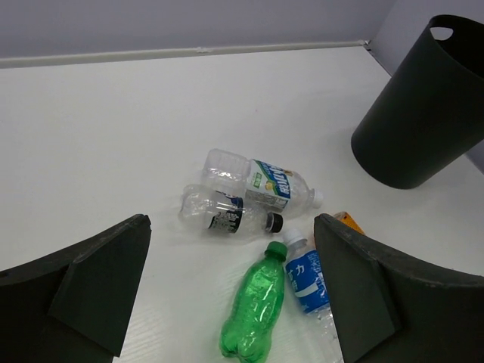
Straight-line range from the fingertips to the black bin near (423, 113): 43.6 cm.
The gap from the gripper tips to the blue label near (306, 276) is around 27.3 cm.
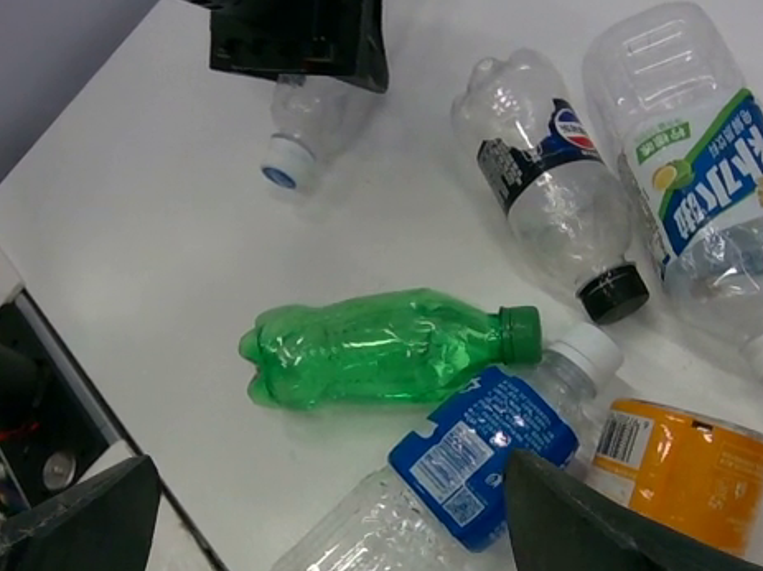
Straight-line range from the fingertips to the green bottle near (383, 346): 19.0 cm.
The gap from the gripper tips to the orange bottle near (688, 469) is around 15.5 cm.
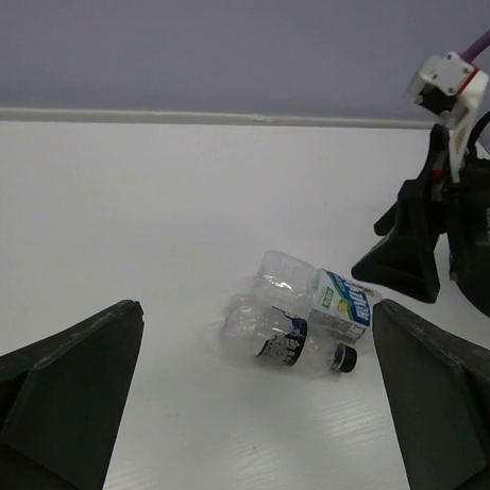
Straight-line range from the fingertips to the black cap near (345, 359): 33.5 cm.
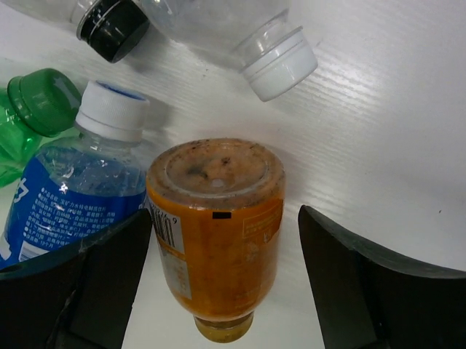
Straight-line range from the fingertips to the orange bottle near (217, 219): 4.3 cm.
